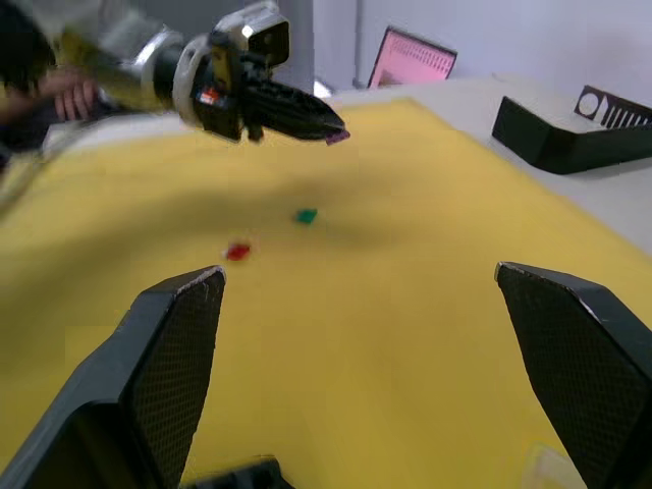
Give me the range from the camera to point x=184, y=450.
Answer: About 75 millimetres.
Point x=555, y=284 or point x=538, y=163: which one is nearer the camera?
Answer: Point x=555, y=284.
For this image, is the camera closer to point x=583, y=355 or not, when compared with point x=148, y=89?
Answer: Yes.
Camera-to-point x=39, y=50 range?
Answer: About 298 millimetres.
